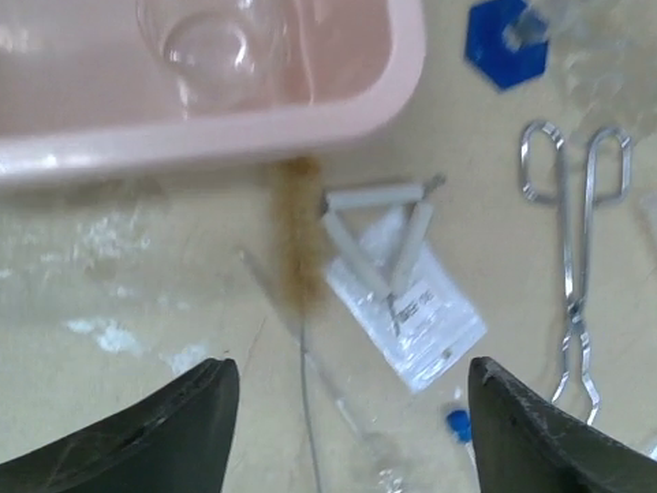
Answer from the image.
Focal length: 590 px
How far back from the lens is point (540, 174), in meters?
About 0.350 meters.

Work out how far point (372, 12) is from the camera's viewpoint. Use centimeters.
Roughly 19.1 centimeters.

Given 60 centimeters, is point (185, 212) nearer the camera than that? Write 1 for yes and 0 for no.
1

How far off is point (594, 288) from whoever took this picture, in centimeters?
35.9 centimeters, roughly.

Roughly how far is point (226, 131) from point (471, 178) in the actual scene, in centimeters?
20.4 centimeters

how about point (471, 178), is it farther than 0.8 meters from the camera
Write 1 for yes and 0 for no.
0

